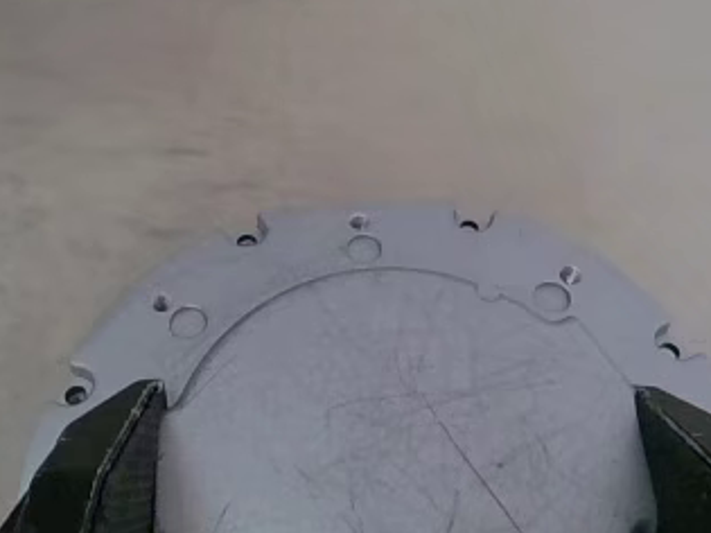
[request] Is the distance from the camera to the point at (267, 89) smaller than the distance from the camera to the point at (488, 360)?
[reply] no
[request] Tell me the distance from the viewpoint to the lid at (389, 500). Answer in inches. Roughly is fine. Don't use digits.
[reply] four inches
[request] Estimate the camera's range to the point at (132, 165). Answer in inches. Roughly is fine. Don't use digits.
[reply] seven inches
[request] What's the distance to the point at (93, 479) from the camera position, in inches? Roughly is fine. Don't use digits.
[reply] three inches
